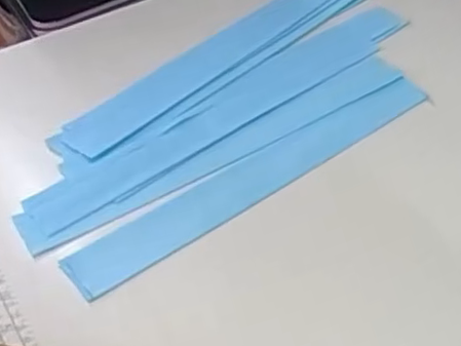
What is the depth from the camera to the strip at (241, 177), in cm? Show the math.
Edge pixels: (71, 283), (421, 89)
Physical size across the line of sight ≈ 29.0 cm
Size in pixels = sqrt((421 - 71)^2 + (283 - 89)^2) = 400 px
Focal length ≈ 620 px
Depth = focal length * physical size / size in pixels = 620 * 29.0 / 400 = 45.0 cm
